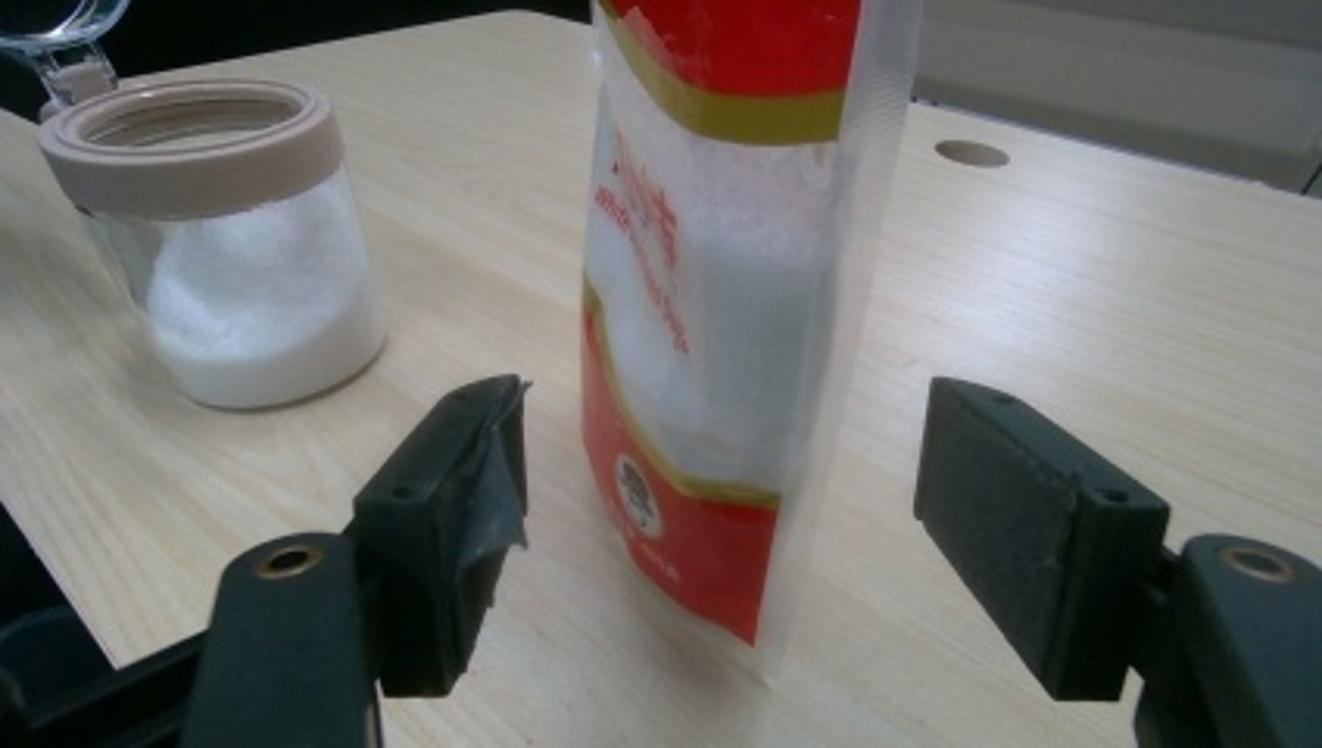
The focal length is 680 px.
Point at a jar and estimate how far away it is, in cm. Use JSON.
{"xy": [194, 163], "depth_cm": 18.6}
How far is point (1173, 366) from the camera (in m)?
0.276
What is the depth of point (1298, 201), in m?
0.401
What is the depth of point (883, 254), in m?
0.341
